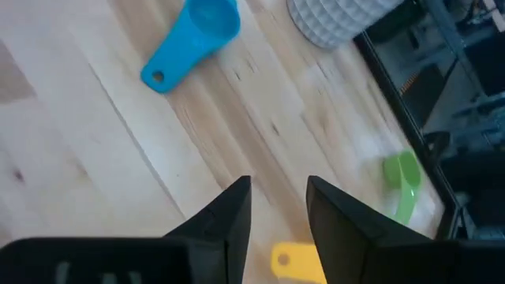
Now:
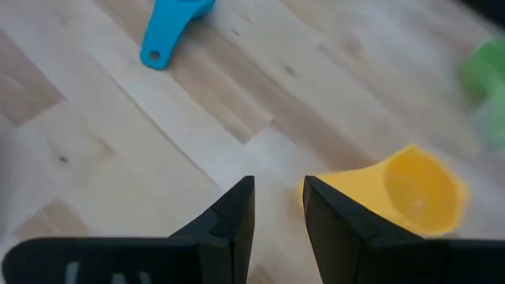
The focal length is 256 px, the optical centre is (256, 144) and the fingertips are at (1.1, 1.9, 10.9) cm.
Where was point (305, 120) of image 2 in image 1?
[280, 182]
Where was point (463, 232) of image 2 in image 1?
out of view
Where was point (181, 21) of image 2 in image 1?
[197, 52]
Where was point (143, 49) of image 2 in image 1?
[147, 66]
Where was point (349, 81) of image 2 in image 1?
[317, 153]
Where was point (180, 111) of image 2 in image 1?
[172, 147]
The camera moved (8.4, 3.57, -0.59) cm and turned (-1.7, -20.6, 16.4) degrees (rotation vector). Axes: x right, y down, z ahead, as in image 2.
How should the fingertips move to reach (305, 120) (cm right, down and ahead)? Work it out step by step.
Match in image 1: (280, 182)
Lens distortion: small
Corrected for the turn = (280, 182) rotated by (1.7, 20.6, -16.4) degrees = (389, 155)
Shift in x = 389 − 305 = 84 px
Pixels from centre = 389 − 256 = 133 px
Depth = (focal length × move right − pixels from centre × move ahead) ÷ shift = (256 × 8.4 − 133 × (-0.59)) ÷ 84 = (2150.4 − (-78.47)) ÷ 84 = 2228.87 ÷ 84 = 26.5 cm
Right of the camera = (x − centre x) × depth ÷ focal length = (305 − 256) × 26.5 ÷ 256 = 5.1 cm
Down from the camera = (y − centre y) × depth ÷ focal length = (120 − 144) × 26.5 ÷ 256 = -2.5 cm
Offset = (right, down, depth) − fingertips = (5.1, -2.5, 26.5) − (1.1, 1.9, 10.9) = (4.0, -4.4, 15.6) cm
Would closing now pinch that exact spot? no
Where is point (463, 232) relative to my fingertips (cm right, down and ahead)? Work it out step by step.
Match in image 1: out of view, so can't triangulate
Depth ≈ 24.6 cm
Right of the camera ≈ 20.2 cm
Down from the camera ≈ 8.6 cm
Offset = (right, down, depth) − fingertips = (20.2, 8.6, 24.6) − (1.1, 1.9, 10.9) = (19.1, 6.7, 13.7) cm
Would closing now pinch that exact spot? no
